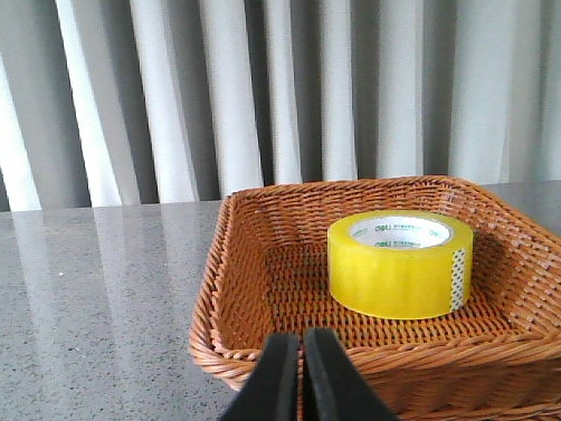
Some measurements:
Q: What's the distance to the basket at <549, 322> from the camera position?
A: about 35.0 centimetres
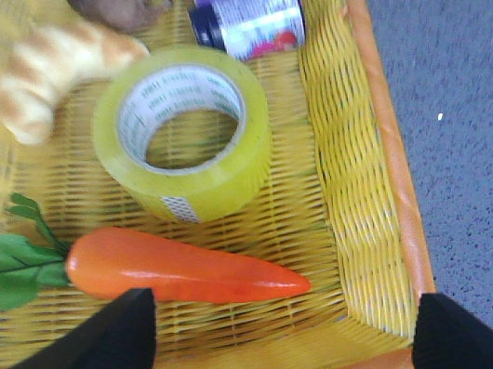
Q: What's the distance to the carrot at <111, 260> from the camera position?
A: about 26.4 centimetres
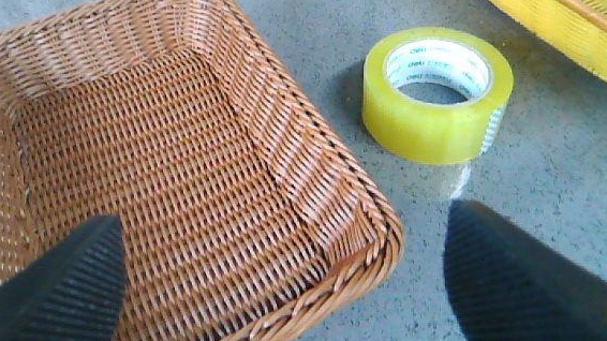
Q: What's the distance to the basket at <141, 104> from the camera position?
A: about 45.3 centimetres
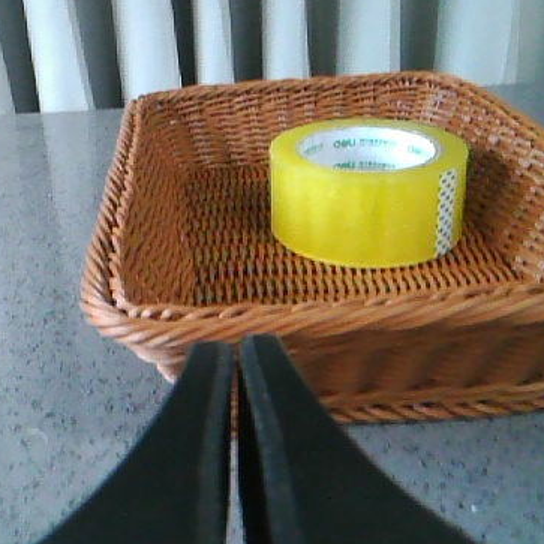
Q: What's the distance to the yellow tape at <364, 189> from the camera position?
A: about 37.4 centimetres
